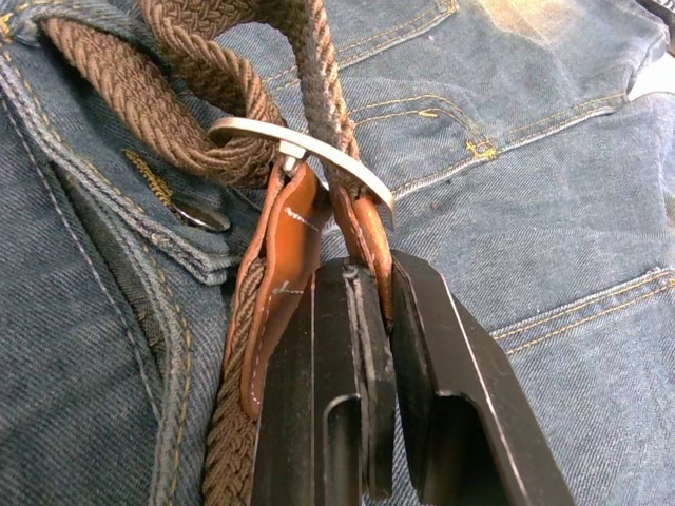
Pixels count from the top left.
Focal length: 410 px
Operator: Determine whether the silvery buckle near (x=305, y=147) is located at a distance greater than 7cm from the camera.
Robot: yes
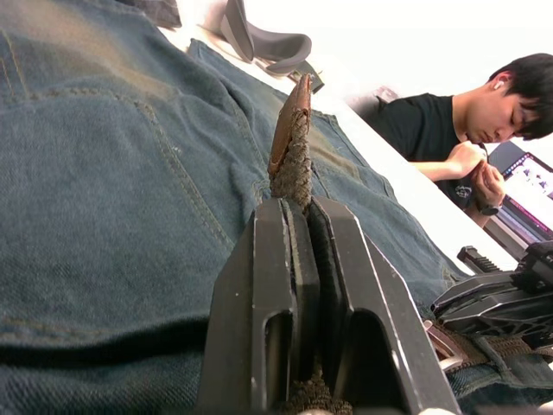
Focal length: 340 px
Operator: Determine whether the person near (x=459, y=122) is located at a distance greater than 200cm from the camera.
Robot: no
